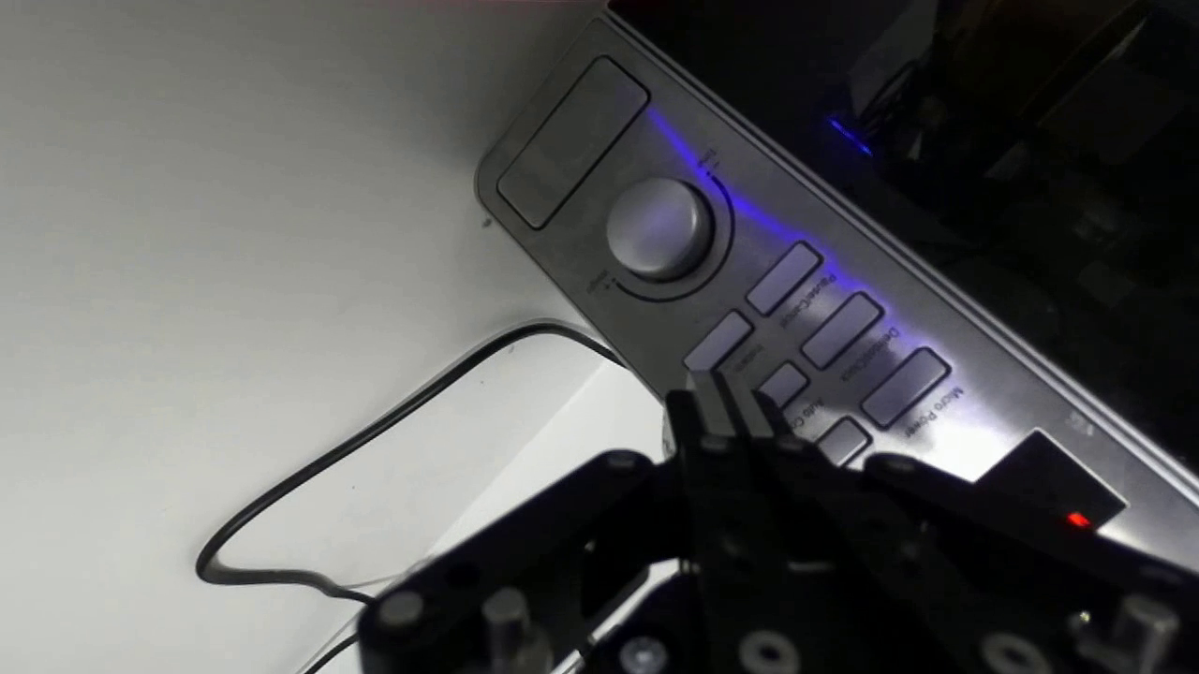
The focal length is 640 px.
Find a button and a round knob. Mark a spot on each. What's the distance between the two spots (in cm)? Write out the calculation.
Button: pixel (718, 339), depth: about 19.2 cm
Round knob: pixel (658, 229), depth: about 19.4 cm
Difference across the image: about 3.8 cm
Depth difference = 19.4 - 19.2 = 0.2 cm
Straight-line distance = sqrt(difference across the image^2 + depth difference^2) = sqrt(3.8^2 + 0.2^2) = 3.8 cm
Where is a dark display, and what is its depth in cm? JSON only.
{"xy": [1049, 492], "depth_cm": 15.6}
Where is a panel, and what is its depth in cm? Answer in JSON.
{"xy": [645, 322], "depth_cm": 20.3}
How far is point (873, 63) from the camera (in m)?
0.18
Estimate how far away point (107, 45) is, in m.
0.14
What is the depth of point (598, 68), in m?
0.22
